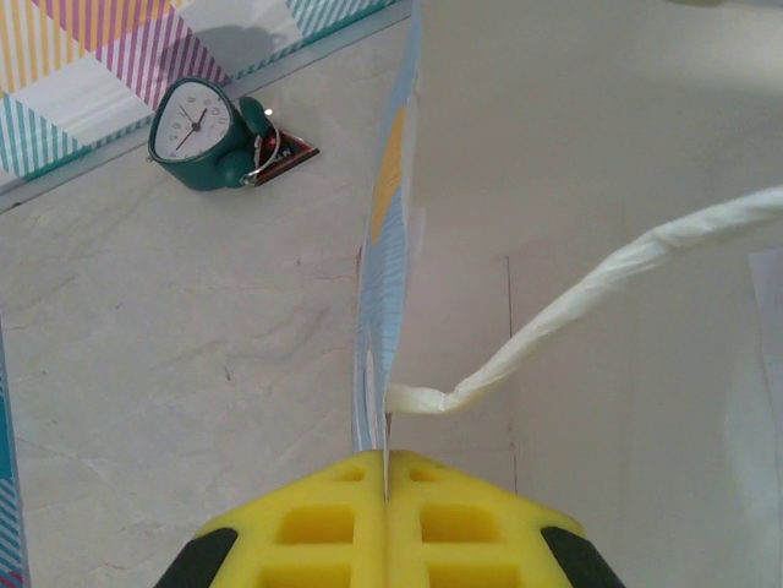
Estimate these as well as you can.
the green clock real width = 9.4 cm
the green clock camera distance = 41.1 cm
